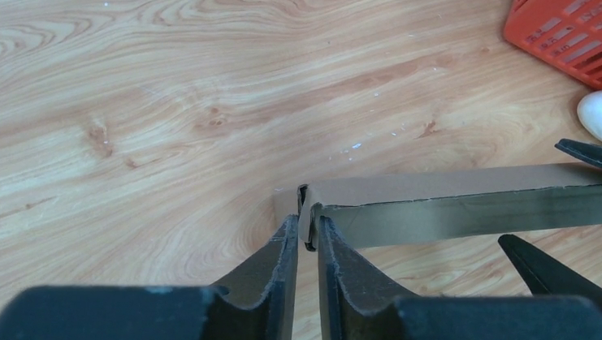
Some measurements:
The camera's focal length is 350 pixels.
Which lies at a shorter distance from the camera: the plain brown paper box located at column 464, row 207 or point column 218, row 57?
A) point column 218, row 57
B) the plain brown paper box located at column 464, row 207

B)

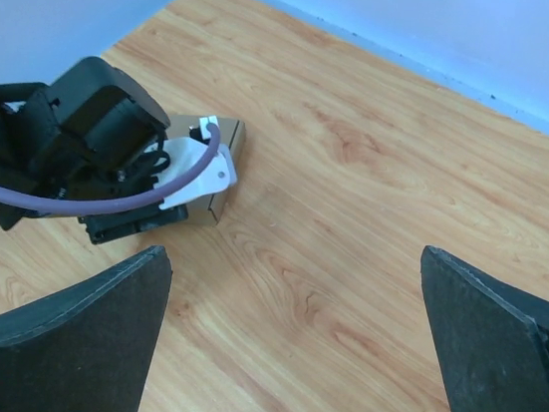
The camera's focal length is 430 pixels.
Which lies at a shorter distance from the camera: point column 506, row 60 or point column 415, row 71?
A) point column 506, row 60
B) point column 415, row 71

A)

